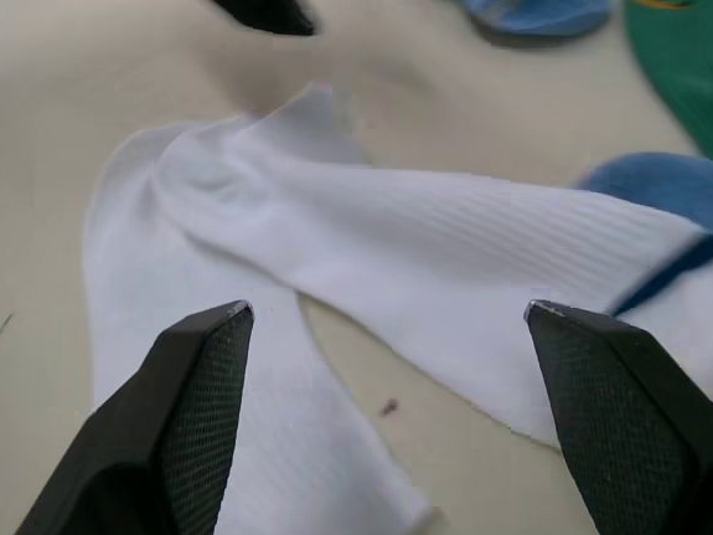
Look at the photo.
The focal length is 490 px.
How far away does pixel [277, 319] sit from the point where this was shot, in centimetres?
Around 18.3 cm.
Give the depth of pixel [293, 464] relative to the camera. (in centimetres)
Around 15.2 cm.
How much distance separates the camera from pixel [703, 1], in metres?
I'd say 0.278 m.
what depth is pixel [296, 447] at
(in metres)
0.155 m.
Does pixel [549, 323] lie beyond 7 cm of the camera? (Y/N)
Y
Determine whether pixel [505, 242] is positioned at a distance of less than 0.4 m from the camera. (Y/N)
Y
